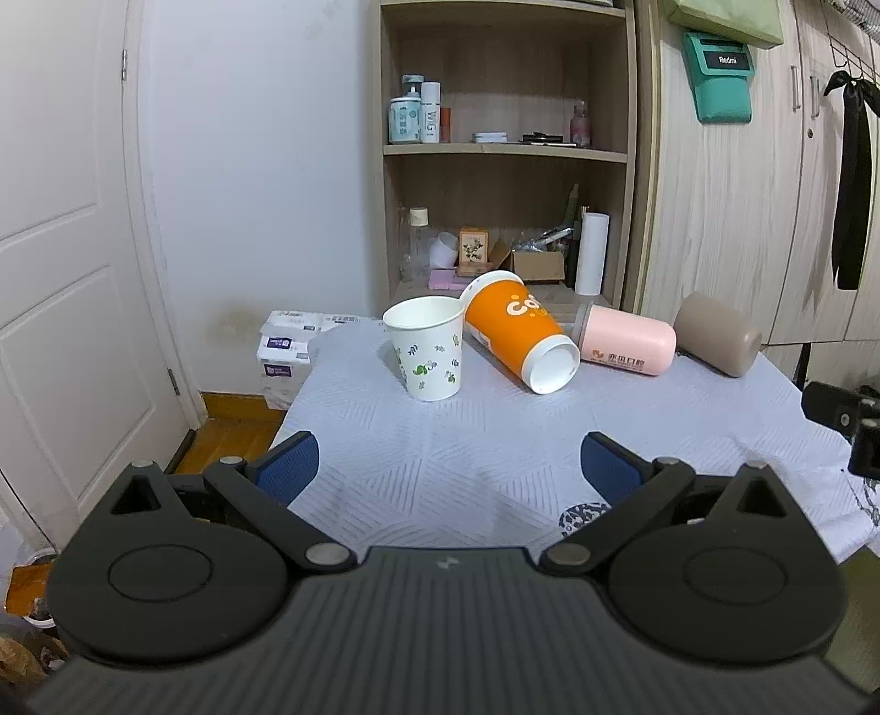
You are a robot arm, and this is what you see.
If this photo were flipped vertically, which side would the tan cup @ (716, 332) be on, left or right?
right
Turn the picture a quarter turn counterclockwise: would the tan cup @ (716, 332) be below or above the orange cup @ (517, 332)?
above
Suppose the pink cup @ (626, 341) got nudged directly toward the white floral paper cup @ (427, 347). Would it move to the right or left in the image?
left
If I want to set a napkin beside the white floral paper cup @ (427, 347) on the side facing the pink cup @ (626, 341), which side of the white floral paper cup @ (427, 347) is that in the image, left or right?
right
